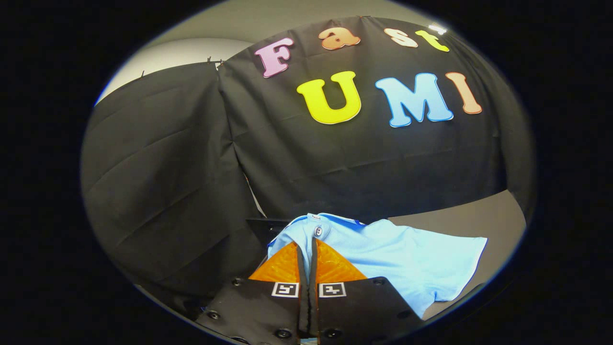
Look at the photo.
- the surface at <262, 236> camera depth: 47.8 centimetres.
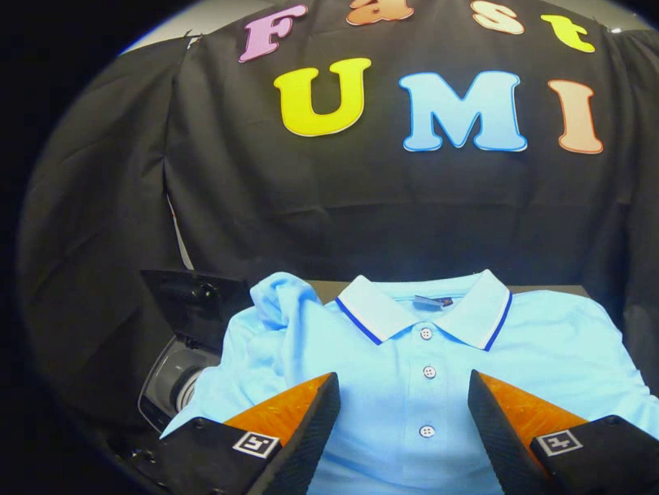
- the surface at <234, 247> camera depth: 100.4 centimetres.
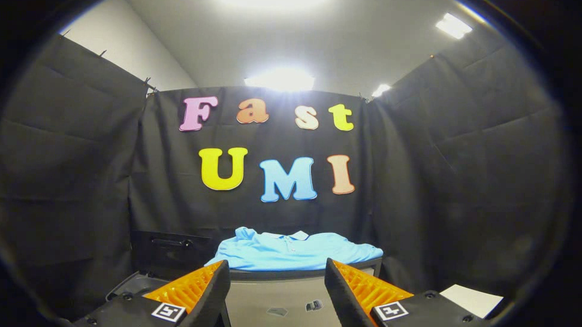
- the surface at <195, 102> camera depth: 134.2 centimetres.
